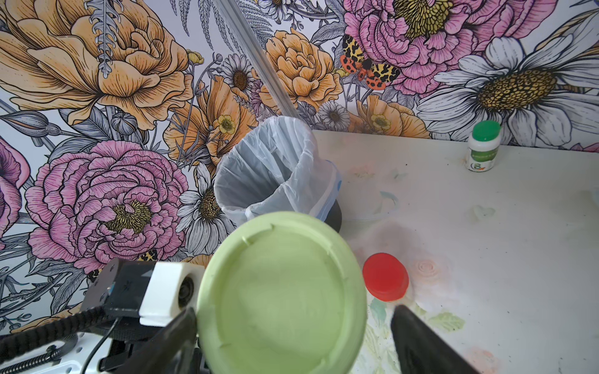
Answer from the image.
Point (159, 287) is it farther from camera than the green cap located at (485, 130)? True or false? false
Which is closer to where the photo was taken from, the red lid located at (385, 277) or the pale green lid located at (282, 291)? the pale green lid
What's farther from the viewpoint: point (95, 315) or point (457, 328)? point (457, 328)
distance from the pale green lid located at (282, 291) to the green cap located at (485, 130)? 0.51 m
How far does point (333, 254) lie from the point of view of this shot? 0.09 m
the depth at point (282, 135)? 0.49 m
So how far away from us is point (125, 90) in this picture? 0.49 m
what's the real distance point (457, 328) to the red lid located at (385, 277) 0.17 m
